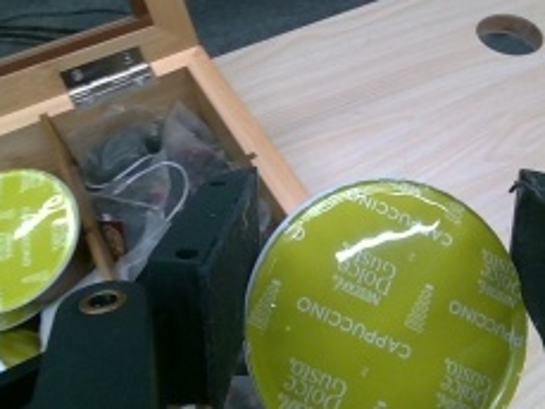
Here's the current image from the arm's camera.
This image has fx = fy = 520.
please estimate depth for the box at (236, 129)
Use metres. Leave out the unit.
0.228
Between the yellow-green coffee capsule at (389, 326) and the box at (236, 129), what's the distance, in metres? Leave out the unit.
0.162
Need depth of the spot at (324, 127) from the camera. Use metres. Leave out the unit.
0.324
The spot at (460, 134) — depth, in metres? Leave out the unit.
0.309
